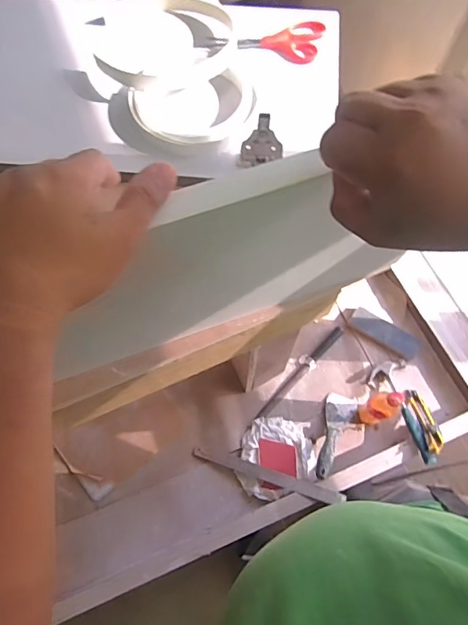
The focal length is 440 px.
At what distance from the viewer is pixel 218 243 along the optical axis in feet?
1.657

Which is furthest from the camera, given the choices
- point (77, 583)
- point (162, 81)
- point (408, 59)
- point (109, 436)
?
point (408, 59)

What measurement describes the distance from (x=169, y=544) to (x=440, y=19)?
1.511m

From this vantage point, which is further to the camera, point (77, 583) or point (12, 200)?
point (77, 583)

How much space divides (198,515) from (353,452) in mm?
368

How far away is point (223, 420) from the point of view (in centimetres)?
100.4

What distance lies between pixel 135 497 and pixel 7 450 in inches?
31.66

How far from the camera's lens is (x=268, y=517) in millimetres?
898

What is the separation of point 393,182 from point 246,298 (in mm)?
287

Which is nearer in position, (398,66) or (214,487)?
(214,487)

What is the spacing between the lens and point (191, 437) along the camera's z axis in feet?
3.285

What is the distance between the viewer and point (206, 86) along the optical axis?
25.73 inches

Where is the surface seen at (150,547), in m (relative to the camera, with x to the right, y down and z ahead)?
(-0.176, 0.494, 0.901)

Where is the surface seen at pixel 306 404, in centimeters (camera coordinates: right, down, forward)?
(16.9, 21.7, 102.9)

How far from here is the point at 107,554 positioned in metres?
0.885

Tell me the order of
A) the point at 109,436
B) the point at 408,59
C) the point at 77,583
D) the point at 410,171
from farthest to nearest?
the point at 408,59 > the point at 109,436 > the point at 77,583 > the point at 410,171

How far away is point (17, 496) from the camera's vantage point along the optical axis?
0.234 meters

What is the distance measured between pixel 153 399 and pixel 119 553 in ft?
1.073

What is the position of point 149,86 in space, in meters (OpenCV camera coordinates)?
(-0.118, -0.315, 0.630)

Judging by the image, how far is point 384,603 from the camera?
0.785 ft

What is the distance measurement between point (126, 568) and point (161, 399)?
14.02 inches

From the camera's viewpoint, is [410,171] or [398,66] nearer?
[410,171]

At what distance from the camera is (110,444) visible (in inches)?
38.40
